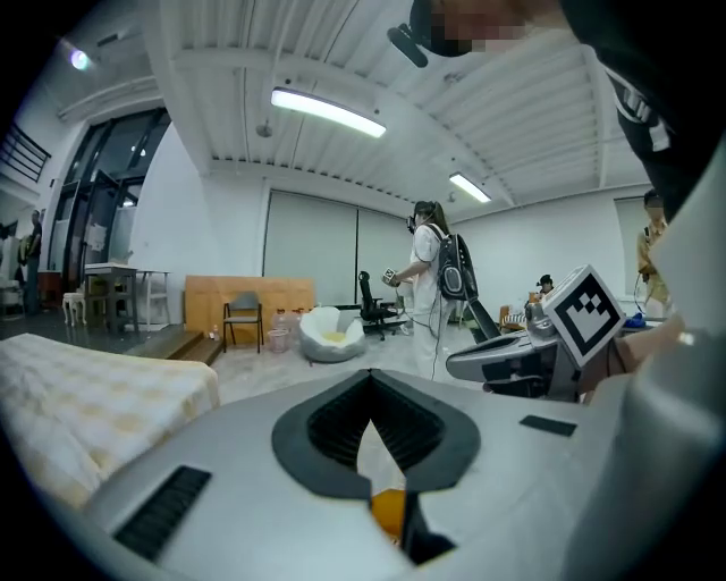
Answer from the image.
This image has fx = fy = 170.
So how far away from us is the white beanbag at <330, 335> in this picture?
around 6.9 ft
distance camera pixel <424, 257>
around 3.6 ft
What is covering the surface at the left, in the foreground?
A checked cloth in pale yellow and white is spread over it.
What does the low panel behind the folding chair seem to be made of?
It looks like it is made of wood or a wood-like board.
Please give distance of pixel <323, 191> from the white beanbag at <330, 335>.
around 8.2 ft
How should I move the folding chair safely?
Grip it firmly by its frame, keep clear of the folding joints, and lift it rather than dragging it.
How far away does pixel <323, 191> sit from the point where this was shot?
around 9.4 ft
